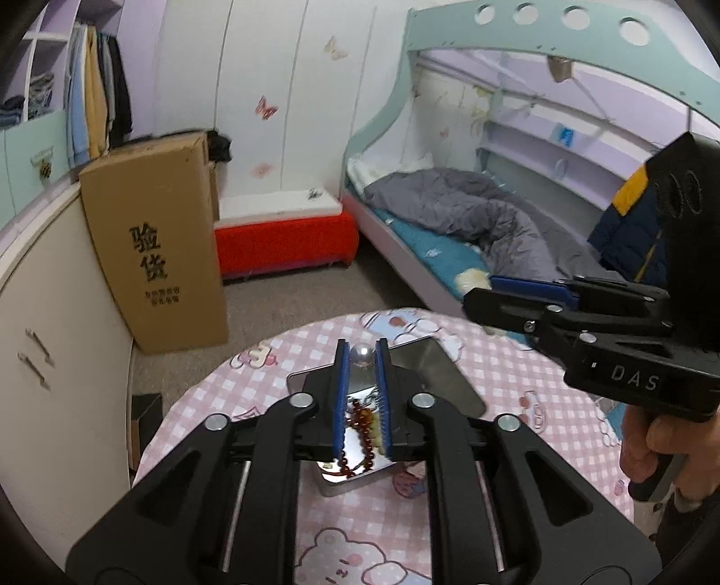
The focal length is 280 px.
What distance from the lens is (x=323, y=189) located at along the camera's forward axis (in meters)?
1.613

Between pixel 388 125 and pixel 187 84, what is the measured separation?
3.944ft

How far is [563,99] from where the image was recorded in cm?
120.1

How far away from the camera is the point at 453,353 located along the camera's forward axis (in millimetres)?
324

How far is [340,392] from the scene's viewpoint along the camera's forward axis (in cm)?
8.5

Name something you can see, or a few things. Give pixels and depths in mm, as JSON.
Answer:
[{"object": "tin", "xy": [443, 366], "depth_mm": 245}]

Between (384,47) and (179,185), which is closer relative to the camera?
(179,185)

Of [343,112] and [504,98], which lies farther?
[504,98]

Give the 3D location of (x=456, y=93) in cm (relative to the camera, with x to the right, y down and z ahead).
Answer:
(65.9, -129.8, 156.2)

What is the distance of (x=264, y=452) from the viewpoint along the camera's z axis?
0.185 feet

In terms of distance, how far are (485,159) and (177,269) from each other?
225.0 cm

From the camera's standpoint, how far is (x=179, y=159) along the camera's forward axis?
61.8cm

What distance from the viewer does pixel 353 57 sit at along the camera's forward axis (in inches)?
47.18

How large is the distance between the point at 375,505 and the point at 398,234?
1130 mm

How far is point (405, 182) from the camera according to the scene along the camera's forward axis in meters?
1.455

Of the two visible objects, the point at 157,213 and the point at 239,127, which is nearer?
the point at 157,213

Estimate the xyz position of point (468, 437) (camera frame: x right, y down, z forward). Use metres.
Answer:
(0.031, 0.046, 0.066)

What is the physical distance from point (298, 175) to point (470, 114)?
135.2cm
